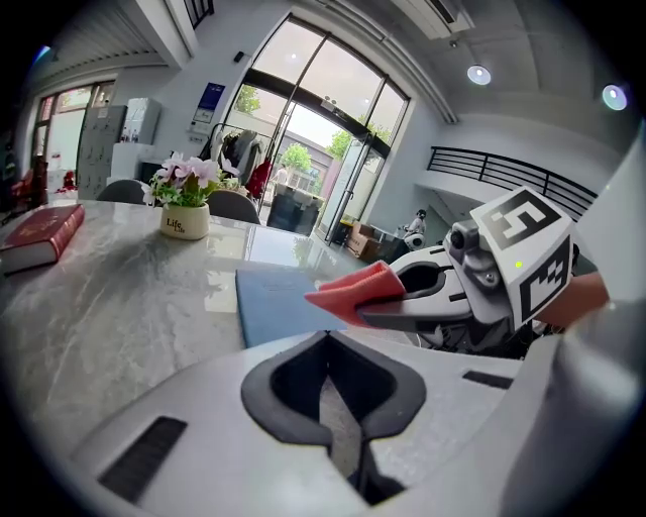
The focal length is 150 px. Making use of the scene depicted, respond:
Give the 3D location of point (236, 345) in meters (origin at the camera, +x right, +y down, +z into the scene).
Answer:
(-0.105, 0.108, 0.153)

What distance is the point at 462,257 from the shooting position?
0.106 m

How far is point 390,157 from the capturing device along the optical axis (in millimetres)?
3284

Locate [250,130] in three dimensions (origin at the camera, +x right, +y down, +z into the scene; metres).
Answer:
(-1.183, -2.027, 1.900)

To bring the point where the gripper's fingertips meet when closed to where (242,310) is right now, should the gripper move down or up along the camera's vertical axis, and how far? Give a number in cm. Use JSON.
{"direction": "down", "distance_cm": 2.4}

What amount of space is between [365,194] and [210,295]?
4.002 m

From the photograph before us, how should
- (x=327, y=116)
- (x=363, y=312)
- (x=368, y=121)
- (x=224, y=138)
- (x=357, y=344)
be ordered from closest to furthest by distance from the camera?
1. (x=357, y=344)
2. (x=363, y=312)
3. (x=224, y=138)
4. (x=327, y=116)
5. (x=368, y=121)

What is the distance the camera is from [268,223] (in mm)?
2267

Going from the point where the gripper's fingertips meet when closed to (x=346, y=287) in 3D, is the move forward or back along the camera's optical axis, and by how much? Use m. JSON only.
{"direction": "forward", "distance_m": 0.028}

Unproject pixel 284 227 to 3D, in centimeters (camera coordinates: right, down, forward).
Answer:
(-59.1, -42.4, 217.6)

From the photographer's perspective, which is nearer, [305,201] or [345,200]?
[305,201]

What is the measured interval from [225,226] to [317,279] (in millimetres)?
343

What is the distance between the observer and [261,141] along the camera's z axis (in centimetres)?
203.2

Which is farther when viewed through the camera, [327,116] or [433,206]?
[433,206]

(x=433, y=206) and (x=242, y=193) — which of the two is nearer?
(x=242, y=193)

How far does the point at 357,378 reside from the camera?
71 mm

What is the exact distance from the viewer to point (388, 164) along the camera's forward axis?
3.311 meters

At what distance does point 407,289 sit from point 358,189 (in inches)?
150.22

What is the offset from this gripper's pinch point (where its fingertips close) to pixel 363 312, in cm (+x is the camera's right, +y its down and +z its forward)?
(3.0, 0.1, 2.9)

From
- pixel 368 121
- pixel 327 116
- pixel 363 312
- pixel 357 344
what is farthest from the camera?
pixel 368 121

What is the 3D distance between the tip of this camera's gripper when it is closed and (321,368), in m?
0.032

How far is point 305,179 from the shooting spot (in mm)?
3156

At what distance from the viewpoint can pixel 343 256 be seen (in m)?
3.062

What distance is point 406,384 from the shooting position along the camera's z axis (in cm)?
4.5

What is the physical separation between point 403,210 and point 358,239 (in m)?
1.858

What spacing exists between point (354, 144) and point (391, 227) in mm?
2366

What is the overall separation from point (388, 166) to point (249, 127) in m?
3.165
